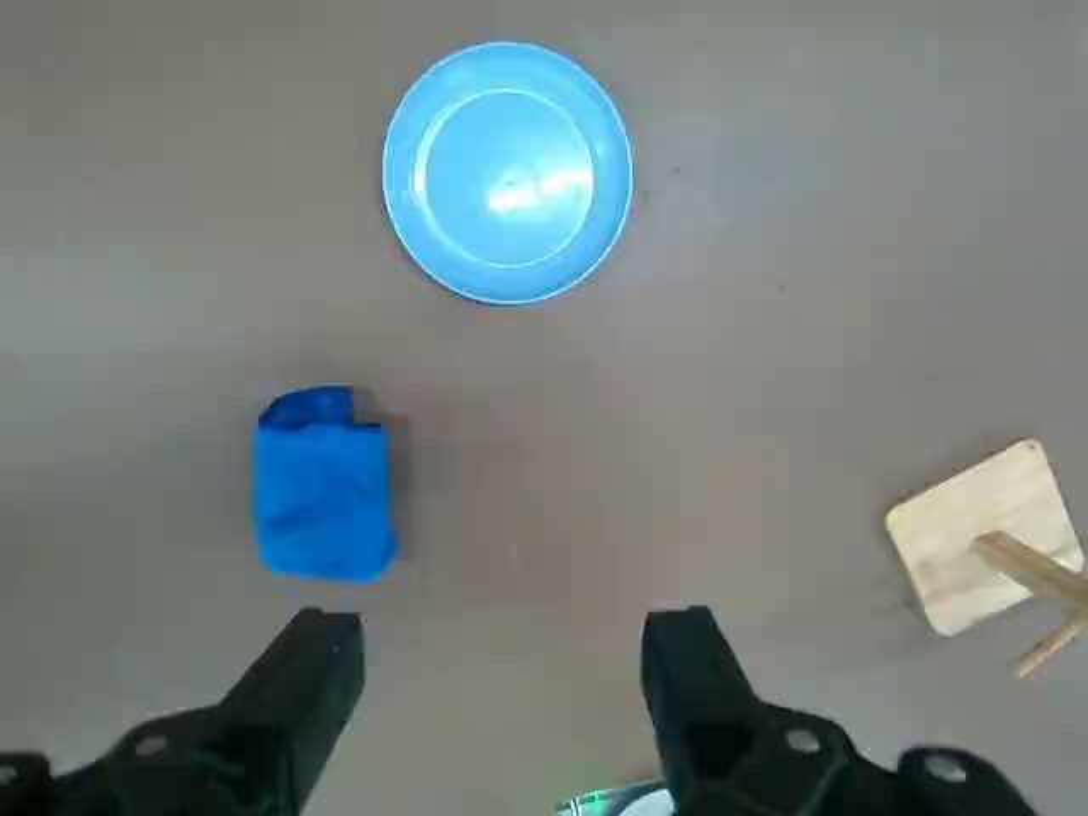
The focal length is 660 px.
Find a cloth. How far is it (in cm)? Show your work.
Location: (325, 487)
Edge pixels: (324, 386), (324, 577)
Apparent span = 577 - 386 = 191 px
True span ~ 17.0 cm
Depth = focal length * true span / apparent span = 660 * 17.0 / 191 = 58.7 cm
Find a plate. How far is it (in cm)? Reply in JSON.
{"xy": [507, 170], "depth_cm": 53.3}
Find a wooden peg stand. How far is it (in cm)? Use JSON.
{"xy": [986, 544], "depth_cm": 61.9}
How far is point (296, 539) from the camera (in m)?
0.575
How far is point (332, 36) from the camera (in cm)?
50.8
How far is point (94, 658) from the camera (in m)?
0.632
